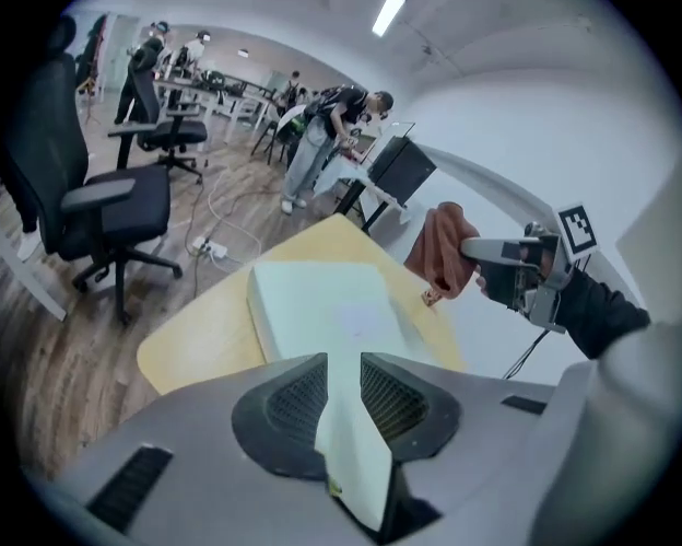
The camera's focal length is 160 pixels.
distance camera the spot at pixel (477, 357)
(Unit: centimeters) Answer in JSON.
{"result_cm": 72.6}
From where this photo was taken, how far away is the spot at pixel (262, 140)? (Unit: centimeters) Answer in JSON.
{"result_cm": 267.4}
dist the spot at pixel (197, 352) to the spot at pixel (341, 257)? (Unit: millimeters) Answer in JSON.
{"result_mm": 340}
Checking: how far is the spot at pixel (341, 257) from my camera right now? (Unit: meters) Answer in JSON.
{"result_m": 0.411}
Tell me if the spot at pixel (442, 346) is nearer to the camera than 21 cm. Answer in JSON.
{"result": false}
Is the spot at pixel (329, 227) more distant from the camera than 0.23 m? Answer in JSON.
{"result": true}
